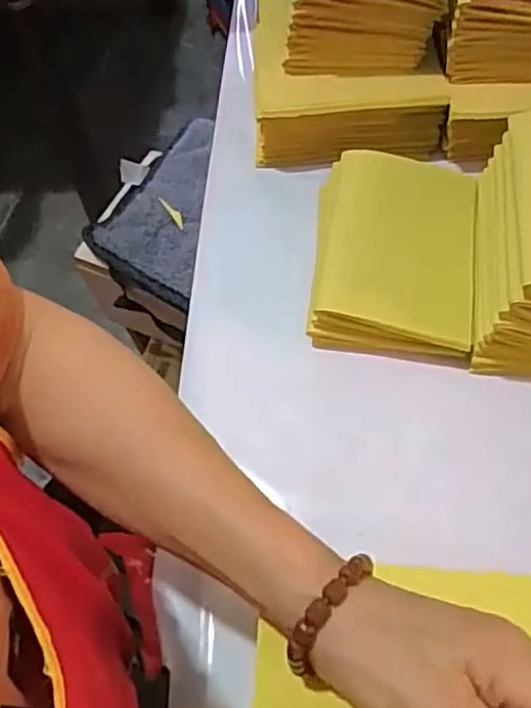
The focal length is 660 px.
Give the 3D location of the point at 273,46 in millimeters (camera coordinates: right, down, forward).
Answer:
(7, -283, 582)

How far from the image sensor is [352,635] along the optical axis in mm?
258

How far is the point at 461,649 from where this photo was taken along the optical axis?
0.245 m

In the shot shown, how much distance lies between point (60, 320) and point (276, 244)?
15.02 inches

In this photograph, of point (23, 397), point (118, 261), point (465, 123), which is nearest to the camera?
point (23, 397)

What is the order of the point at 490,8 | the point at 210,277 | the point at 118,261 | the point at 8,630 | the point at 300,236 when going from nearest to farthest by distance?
1. the point at 8,630
2. the point at 490,8
3. the point at 300,236
4. the point at 210,277
5. the point at 118,261

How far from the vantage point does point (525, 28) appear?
50.5cm

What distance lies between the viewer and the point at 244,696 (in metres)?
0.404

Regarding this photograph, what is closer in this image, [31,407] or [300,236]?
[31,407]

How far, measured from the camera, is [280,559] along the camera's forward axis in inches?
10.91

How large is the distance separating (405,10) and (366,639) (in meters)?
0.464

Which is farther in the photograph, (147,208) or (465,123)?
(147,208)

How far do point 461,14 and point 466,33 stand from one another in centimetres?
1.7

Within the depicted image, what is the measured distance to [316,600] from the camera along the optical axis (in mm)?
263

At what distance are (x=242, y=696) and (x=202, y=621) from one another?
0.153 feet

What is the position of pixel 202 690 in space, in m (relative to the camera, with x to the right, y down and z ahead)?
(-0.037, 0.193, 0.411)

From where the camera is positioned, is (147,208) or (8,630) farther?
(147,208)

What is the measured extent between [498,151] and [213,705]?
16.86 inches

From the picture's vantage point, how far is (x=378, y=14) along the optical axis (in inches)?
20.15

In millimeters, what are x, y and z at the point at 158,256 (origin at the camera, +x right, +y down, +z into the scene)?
(-131, -122, 803)

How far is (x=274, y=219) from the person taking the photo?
659 mm

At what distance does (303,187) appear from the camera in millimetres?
620

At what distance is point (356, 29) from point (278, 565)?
17.24 inches
